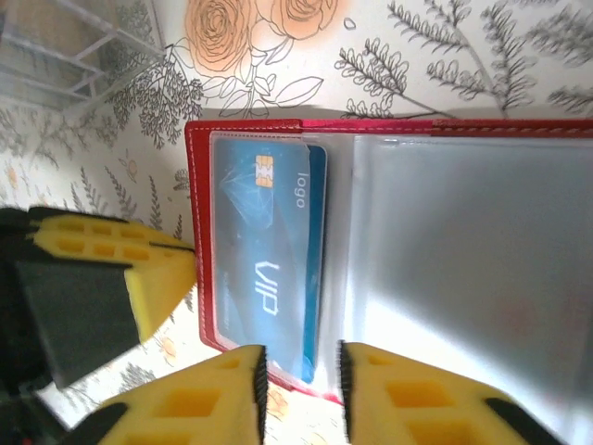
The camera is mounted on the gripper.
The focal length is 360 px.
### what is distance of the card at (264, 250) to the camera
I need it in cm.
About 13.6 cm

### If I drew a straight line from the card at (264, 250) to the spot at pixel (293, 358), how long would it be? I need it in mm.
About 42 mm

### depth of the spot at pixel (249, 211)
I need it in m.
About 0.136 m

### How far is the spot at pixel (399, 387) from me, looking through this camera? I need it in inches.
About 2.8 in

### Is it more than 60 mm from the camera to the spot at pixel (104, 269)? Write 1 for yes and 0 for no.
1

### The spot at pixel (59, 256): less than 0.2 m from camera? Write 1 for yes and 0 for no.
1

